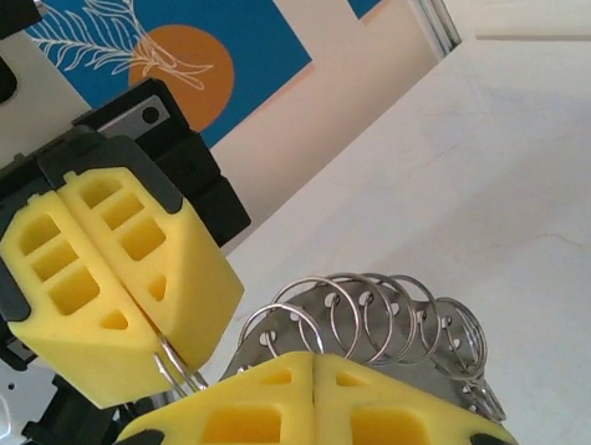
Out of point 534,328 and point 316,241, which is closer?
point 534,328

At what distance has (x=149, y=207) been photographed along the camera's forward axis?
129 mm

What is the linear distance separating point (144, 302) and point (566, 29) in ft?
2.44

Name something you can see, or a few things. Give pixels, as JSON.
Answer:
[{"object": "rings", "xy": [375, 308]}]

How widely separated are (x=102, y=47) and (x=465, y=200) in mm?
526

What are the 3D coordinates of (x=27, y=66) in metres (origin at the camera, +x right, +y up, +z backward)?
(-0.082, 0.048, -0.149)

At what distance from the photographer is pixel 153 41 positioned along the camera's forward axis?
0.70 meters

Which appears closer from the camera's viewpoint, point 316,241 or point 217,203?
point 217,203

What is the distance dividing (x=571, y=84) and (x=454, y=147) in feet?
0.52

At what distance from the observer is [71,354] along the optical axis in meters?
0.11

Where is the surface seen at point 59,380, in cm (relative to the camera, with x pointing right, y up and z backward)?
(-22.4, -14.9, -47.3)

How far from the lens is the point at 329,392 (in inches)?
2.97

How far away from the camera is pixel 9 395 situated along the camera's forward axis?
441mm

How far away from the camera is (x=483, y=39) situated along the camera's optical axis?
81.3 cm

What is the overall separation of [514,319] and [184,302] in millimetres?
377

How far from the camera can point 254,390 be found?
0.250 feet

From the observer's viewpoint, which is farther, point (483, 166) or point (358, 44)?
point (358, 44)

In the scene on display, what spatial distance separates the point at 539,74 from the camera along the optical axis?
0.63 meters
